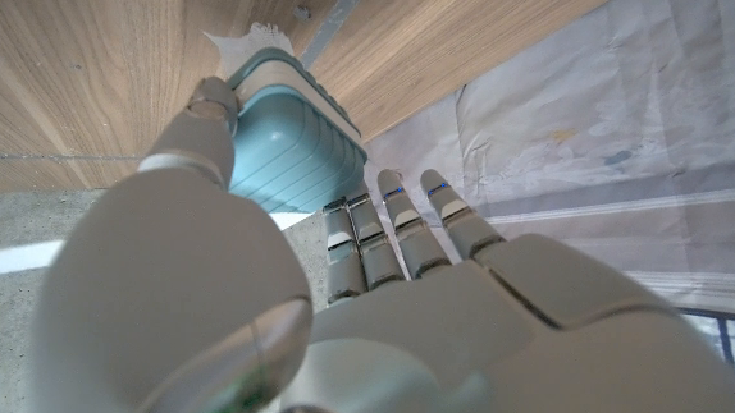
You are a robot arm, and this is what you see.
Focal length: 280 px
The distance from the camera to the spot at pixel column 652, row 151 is 299 mm.
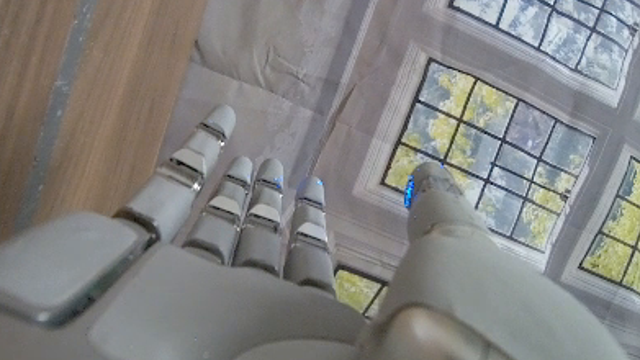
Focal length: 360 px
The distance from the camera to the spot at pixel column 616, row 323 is 613 mm.
